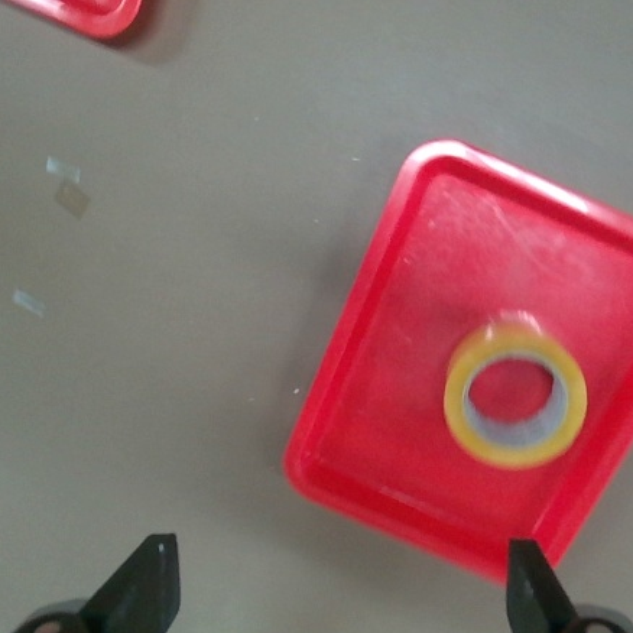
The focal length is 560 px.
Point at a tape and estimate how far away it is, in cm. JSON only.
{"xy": [515, 393], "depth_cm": 49.3}
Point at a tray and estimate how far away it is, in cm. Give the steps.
Position in the image: (382, 288)
Edge pixels: (422, 548), (577, 195)
Apparent size = √((577 − 422)² + (548 − 195)²) = 386 px
Actual size ≈ 33.1 cm
Depth = focal length × actual size ÷ apparent size = 560 × 33.1 ÷ 386 = 48.0 cm
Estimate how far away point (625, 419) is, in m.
0.462
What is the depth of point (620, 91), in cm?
42.2
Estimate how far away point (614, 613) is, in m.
0.536
